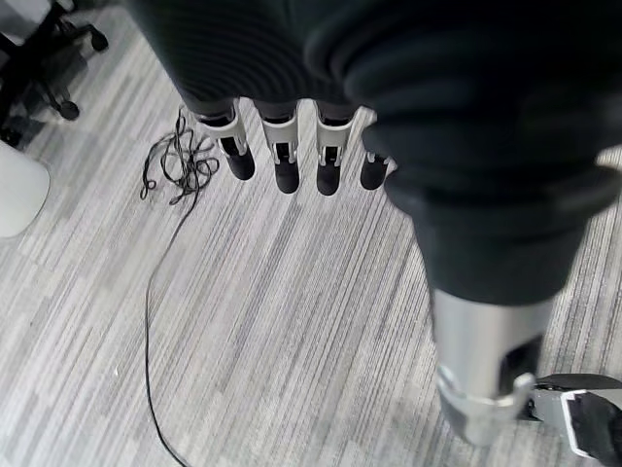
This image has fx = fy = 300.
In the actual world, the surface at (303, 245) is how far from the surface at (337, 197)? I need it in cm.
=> About 12 cm.
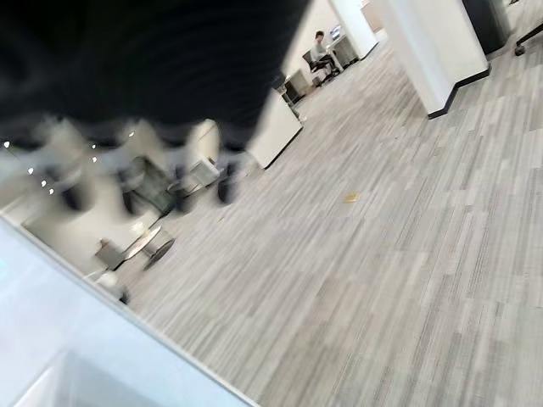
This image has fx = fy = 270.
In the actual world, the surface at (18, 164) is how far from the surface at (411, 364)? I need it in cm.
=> About 100 cm.
